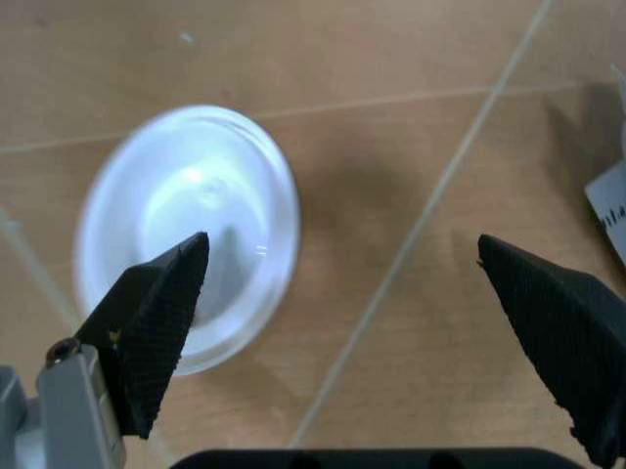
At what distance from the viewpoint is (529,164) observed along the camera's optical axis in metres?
0.168

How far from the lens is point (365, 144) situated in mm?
175

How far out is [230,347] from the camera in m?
0.148

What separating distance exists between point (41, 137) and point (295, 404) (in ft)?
0.615

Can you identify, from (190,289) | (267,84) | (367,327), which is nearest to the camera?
(190,289)

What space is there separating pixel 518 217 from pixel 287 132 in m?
0.126

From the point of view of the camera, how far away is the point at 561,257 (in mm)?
156

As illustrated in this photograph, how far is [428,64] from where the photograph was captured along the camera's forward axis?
0.185 metres

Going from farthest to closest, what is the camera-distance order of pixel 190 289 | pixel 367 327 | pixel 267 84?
pixel 267 84, pixel 367 327, pixel 190 289

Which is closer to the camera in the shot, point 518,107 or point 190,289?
point 190,289

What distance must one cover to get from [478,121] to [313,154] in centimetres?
9.2

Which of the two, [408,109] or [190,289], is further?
[408,109]

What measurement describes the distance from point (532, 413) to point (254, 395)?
125 mm

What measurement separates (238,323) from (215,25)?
142mm

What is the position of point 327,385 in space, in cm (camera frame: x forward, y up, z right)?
(14.8, -5.1, 0.8)

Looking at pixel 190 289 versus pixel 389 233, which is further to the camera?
pixel 389 233

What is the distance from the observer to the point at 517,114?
175 mm

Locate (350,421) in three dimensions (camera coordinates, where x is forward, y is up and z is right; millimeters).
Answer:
(144, -62, 18)

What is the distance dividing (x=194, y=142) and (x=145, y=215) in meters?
0.037

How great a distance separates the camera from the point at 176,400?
15.0 centimetres

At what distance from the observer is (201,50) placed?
0.639 feet

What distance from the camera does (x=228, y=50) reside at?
0.194m

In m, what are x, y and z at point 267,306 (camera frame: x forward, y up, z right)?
(0.151, -0.024, -0.020)
